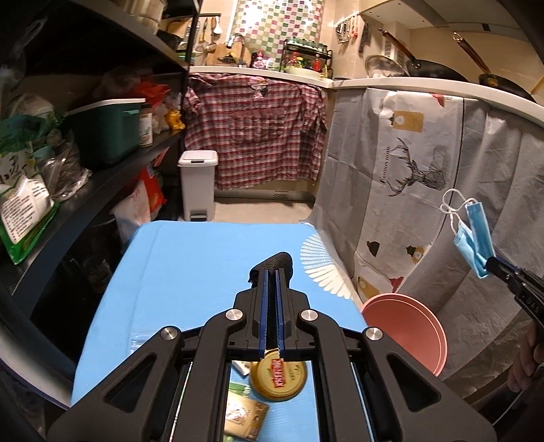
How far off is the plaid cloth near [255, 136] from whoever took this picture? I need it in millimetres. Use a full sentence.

The distance from the camera to the plaid cloth near [255, 136] is 1107 mm.

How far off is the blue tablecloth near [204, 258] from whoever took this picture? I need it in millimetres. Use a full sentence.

The distance from the camera to the blue tablecloth near [204, 258] is 409 mm.

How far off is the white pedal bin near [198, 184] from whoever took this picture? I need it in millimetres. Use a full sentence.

The distance from the camera to the white pedal bin near [198, 184] is 977 mm.

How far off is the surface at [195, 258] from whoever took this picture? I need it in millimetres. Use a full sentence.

The distance from the camera to the surface at [195, 258] is 407 mm.

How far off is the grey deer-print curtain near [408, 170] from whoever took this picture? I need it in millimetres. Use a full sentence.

The distance from the camera to the grey deer-print curtain near [408, 170] is 504 mm.

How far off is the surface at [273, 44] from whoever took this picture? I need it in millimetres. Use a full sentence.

The distance from the camera to the surface at [273, 44] is 1283 mm.

